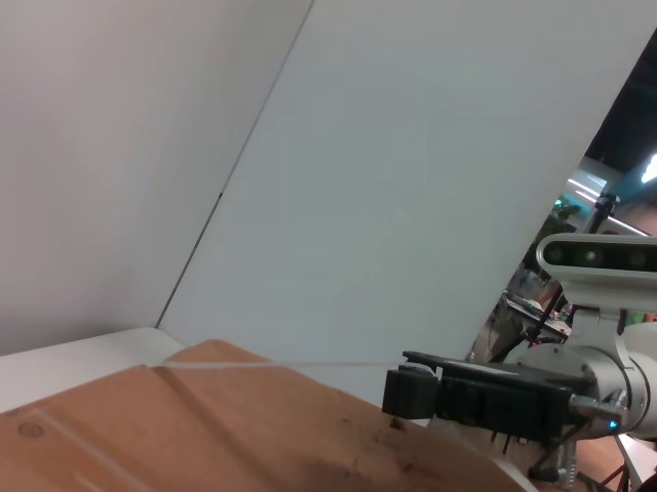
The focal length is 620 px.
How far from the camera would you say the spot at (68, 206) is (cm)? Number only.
69.6
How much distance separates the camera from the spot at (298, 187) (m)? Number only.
0.845
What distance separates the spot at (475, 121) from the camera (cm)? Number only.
76.0
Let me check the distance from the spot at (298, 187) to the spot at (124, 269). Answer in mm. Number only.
251
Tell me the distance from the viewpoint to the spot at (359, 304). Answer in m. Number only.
0.816
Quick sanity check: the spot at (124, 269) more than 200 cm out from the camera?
Nope
